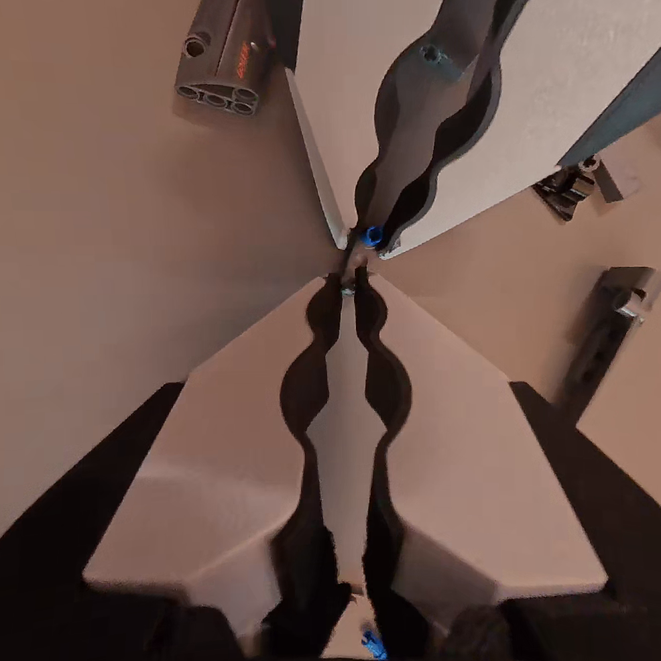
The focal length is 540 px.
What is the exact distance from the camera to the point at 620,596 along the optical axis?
6.1cm

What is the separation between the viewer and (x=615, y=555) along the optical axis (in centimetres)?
6.6

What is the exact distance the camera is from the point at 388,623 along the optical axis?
0.612 ft

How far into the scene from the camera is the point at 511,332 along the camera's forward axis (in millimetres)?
180

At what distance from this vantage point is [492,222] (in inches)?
6.92

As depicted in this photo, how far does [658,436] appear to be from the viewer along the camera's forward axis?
0.614ft
